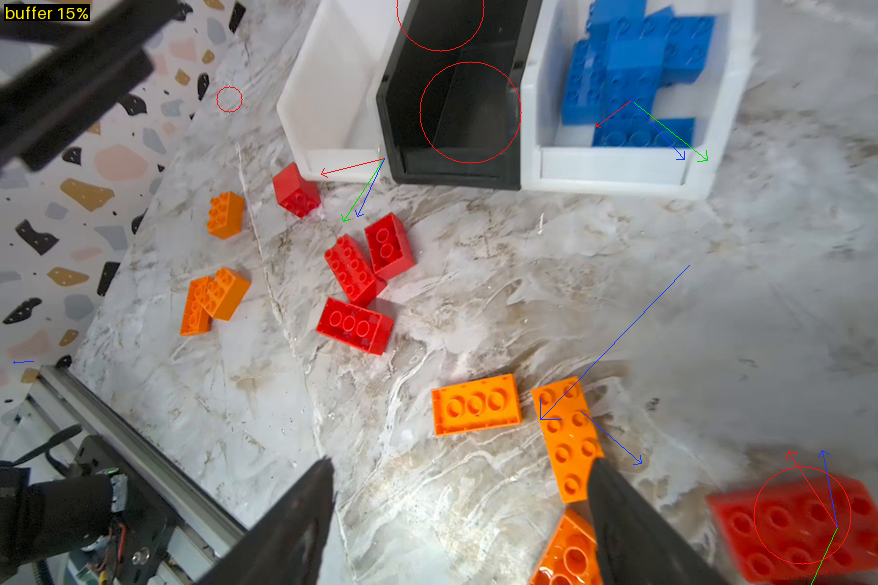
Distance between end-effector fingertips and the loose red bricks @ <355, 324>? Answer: 211 mm
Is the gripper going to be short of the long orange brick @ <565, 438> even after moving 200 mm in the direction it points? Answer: no
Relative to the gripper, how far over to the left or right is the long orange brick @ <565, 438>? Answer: right: 66 mm
